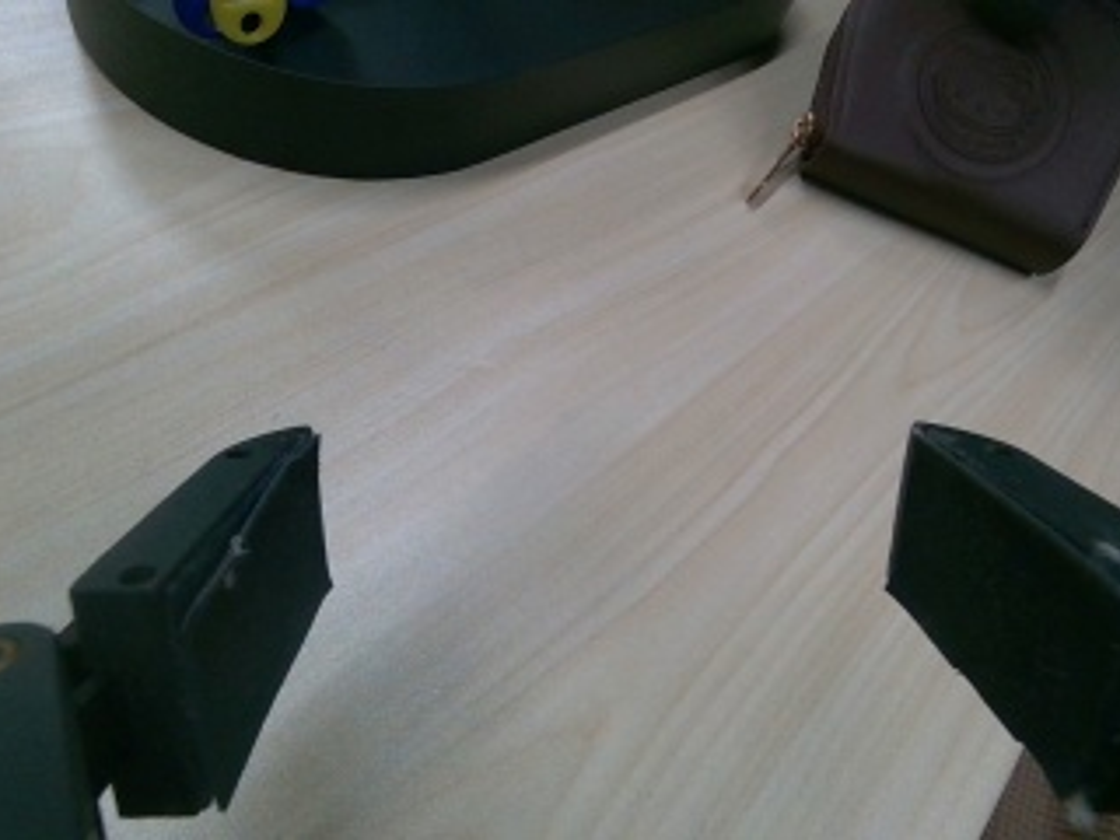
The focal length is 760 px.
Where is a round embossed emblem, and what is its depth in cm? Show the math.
Location: (992, 89)
Opposite edges: (922, 103), (1065, 103)
Apparent size = 1065 - 922 = 143 px
Real size ≈ 4.8 cm
Depth = focal length × real size / apparent size = 760 × 4.8 / 143 = 25.5 cm
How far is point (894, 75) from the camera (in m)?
0.267
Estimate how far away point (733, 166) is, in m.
0.260
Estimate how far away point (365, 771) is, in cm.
13.4
